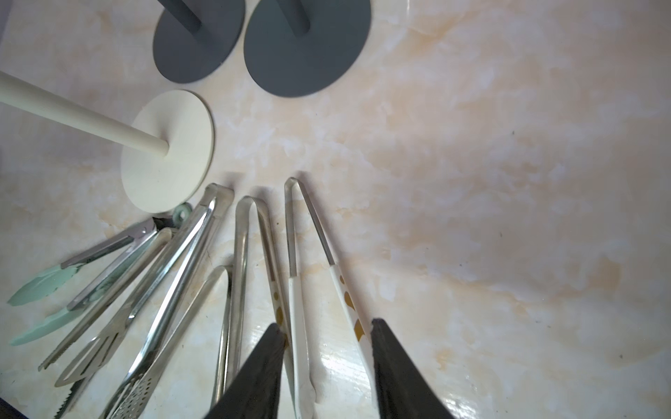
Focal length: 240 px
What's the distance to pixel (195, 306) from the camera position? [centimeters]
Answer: 23.0 cm
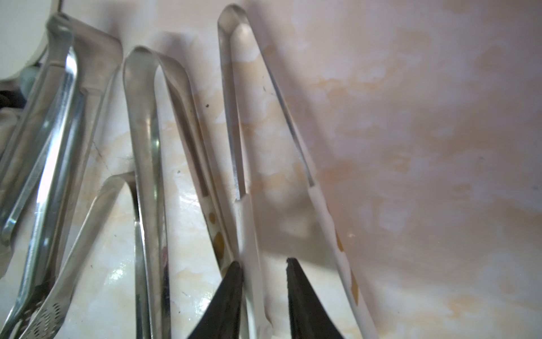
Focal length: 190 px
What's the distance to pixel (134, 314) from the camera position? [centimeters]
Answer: 14.6 cm
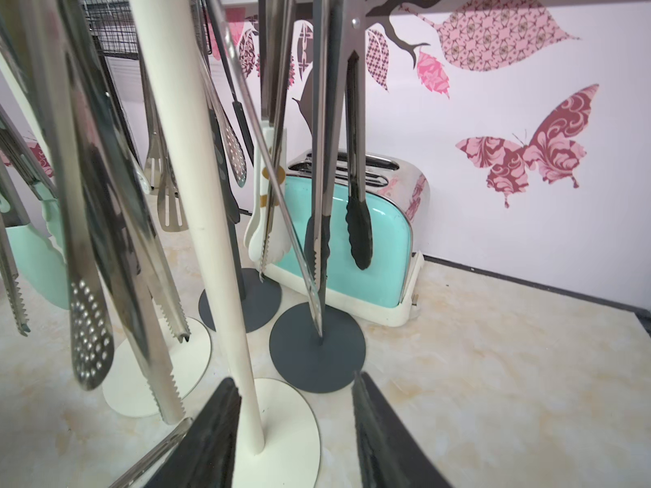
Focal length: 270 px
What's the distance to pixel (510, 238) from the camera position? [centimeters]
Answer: 55.0 cm
